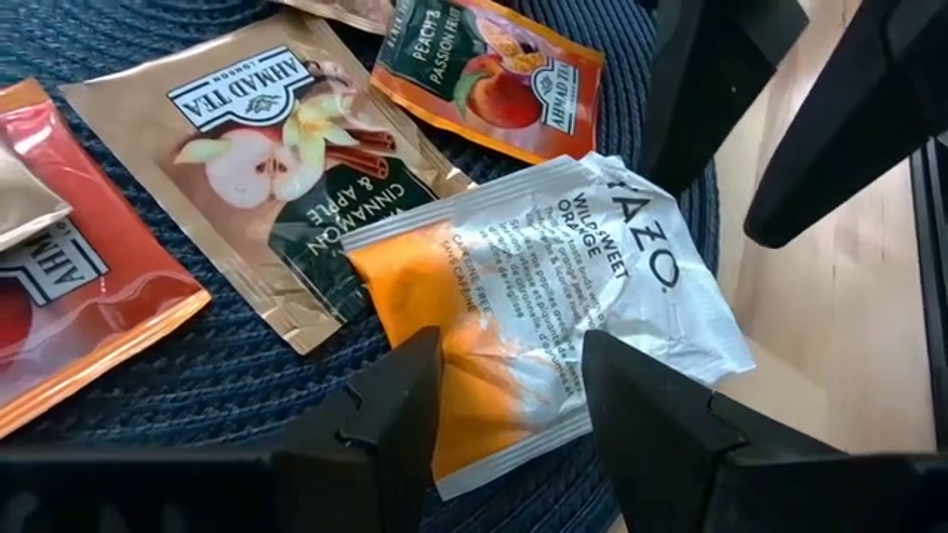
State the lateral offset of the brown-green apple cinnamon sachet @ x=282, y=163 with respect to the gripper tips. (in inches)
left 2.2
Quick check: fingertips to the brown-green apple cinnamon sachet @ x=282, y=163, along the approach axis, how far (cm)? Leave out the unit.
2.0
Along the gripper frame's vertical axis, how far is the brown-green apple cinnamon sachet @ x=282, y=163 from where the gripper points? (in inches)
up 1.6
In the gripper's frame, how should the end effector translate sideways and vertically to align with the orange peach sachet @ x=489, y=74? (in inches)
left 0.3, up 2.4
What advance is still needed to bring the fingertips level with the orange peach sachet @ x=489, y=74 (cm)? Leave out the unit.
6.7
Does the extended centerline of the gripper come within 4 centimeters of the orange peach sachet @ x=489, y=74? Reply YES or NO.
NO
